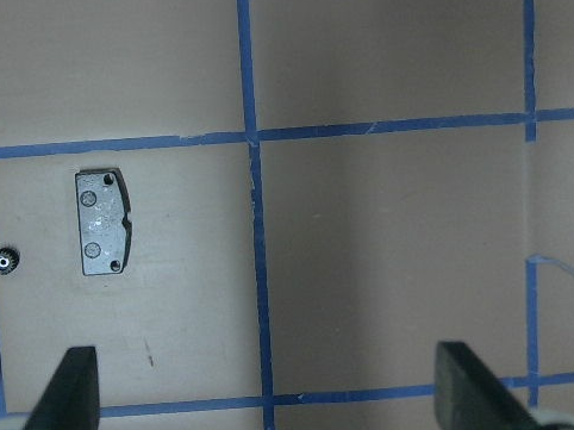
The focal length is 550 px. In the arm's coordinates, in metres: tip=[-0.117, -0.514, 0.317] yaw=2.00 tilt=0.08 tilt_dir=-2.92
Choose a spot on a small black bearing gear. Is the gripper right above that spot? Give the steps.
Small black bearing gear: at (6, 259)
Where the gripper would land: (231, 207)
Offset right in the picture ≈ -0.196 m
Offset up in the picture ≈ -0.040 m
Picture right, in the arm's axes = (cos(yaw), sin(yaw)) = (cos(2.00), sin(2.00)) = (-0.416, 0.909)
Picture up, in the arm's axes = (-sin(yaw), cos(yaw)) = (-0.909, -0.416)
Move = offset right × picture right + offset up × picture up = -0.196 × (-0.416, 0.909) + (-0.040) × (-0.909, -0.416) = (0.118, -0.162) m
Target = tip + move = (-0.117, -0.514) + (0.118, -0.162) = (0.001, -0.676) m
Length of the move = √(0.118² + (-0.162)²) = 0.200 m
Lined up (within 0.02 m)? 0.200 ≥ 0.02, so no
